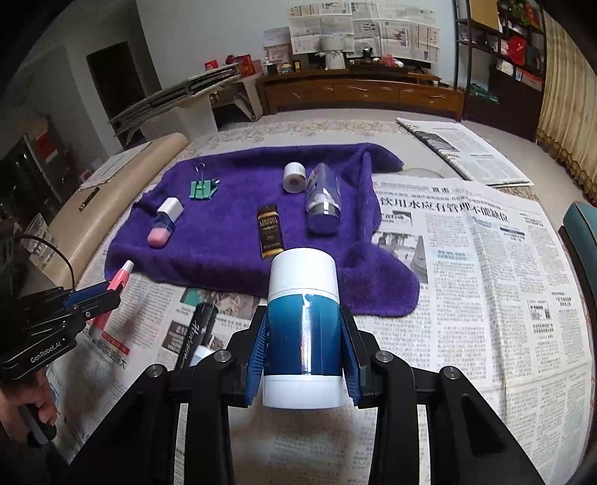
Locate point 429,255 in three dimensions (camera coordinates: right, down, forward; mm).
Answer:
(124, 0, 203)

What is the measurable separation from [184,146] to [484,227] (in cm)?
67.3

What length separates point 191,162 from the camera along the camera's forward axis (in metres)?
0.35

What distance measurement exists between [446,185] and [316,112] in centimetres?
185.5

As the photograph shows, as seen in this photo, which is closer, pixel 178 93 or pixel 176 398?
pixel 176 398

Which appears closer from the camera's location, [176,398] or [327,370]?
[176,398]

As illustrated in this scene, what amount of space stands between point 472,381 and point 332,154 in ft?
1.00

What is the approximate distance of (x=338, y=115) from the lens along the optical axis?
5.300ft

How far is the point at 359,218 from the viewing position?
209 millimetres

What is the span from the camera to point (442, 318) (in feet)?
0.53

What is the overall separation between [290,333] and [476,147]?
1.655 ft

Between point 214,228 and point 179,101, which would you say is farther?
point 179,101

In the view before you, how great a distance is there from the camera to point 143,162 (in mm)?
416

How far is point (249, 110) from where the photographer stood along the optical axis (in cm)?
175.1

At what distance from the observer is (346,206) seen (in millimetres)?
255

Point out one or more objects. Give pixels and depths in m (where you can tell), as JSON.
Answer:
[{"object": "newspaper", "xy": [485, 299], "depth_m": 0.161}, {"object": "cylindrical bottle", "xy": [304, 328], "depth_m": 0.092}, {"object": "clear bottle", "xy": [323, 198]}]

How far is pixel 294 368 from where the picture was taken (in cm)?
8.5

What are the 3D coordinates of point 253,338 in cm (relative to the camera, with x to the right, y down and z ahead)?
(-2.1, 3.4, 8.9)
